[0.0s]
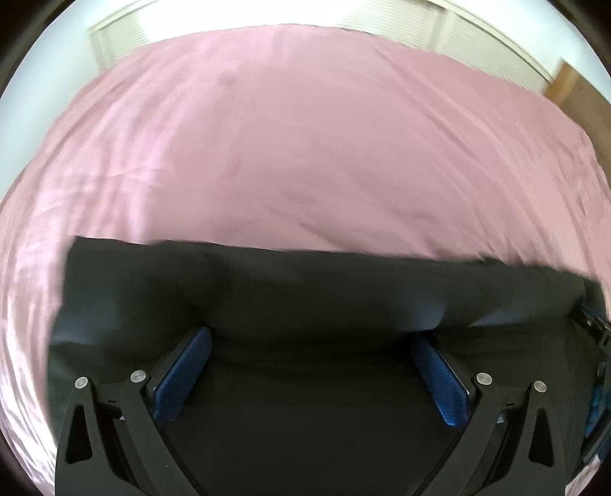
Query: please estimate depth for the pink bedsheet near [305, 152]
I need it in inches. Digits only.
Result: 8.5
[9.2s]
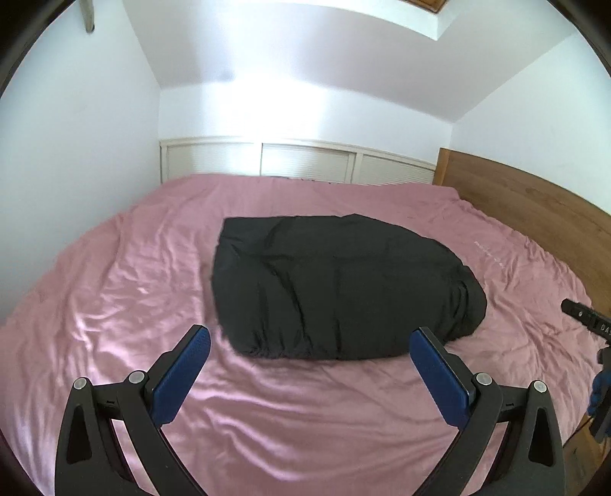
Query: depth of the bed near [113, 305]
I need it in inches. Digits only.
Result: 13.0
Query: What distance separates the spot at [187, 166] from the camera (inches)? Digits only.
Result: 57.6
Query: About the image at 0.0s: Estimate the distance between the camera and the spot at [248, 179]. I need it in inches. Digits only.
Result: 7.7
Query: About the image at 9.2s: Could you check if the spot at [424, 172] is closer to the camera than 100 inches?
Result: yes
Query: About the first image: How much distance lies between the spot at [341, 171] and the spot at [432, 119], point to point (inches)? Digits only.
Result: 8.3
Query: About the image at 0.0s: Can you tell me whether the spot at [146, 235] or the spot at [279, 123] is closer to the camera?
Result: spot at [146, 235]
